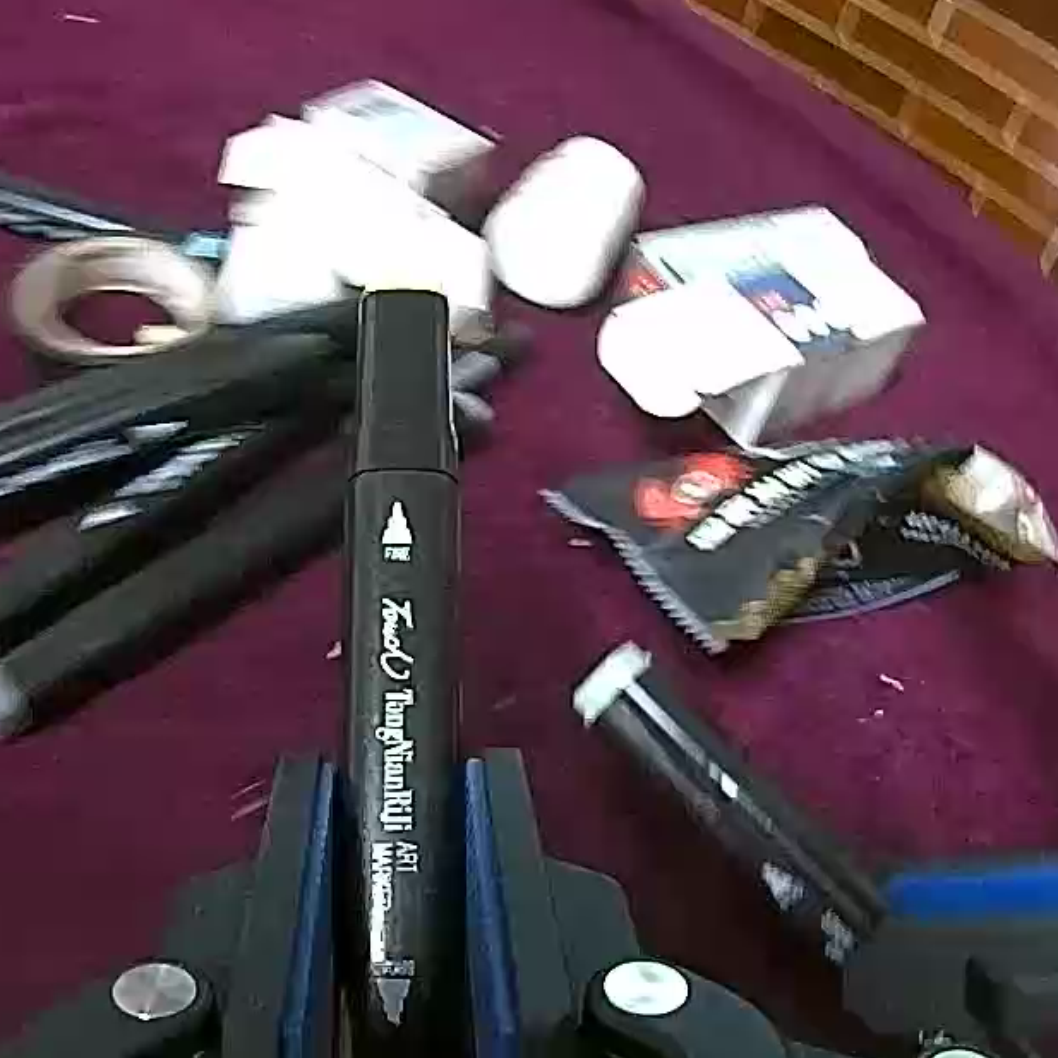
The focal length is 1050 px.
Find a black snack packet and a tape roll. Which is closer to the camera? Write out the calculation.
Black snack packet: at (729, 544), depth ≈ 22.9 cm
Tape roll: at (72, 273), depth ≈ 28.6 cm
Compare the depths: 22.9 < 28.6
Closer: black snack packet
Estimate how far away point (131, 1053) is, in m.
0.070
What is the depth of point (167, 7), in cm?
43.0
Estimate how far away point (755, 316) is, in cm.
28.7
